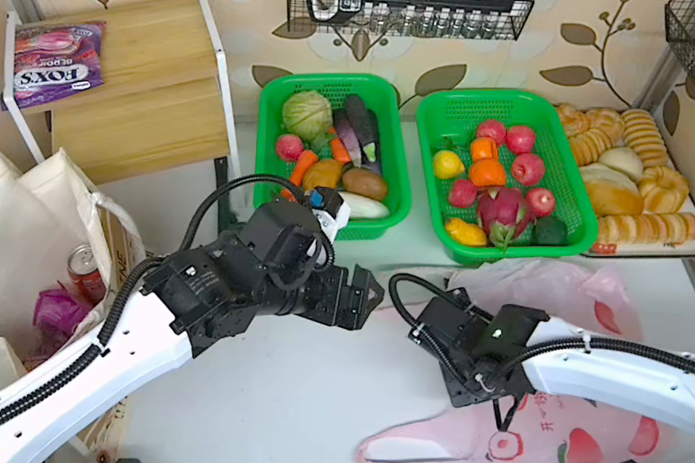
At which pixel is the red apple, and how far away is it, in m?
(529, 170), 1.069 m
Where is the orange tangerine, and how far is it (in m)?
(487, 172), 1.062 m
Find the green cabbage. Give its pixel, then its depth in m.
(308, 112), 1.117 m
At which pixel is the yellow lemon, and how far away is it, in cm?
(447, 165), 109.1 cm
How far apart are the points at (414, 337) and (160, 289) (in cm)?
32.2
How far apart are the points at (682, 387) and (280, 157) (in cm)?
78.2
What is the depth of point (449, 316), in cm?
67.8
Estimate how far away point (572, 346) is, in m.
0.55
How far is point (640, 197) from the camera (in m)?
1.06
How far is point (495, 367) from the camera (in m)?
0.59
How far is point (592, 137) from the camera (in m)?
1.12
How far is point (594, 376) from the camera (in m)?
0.53
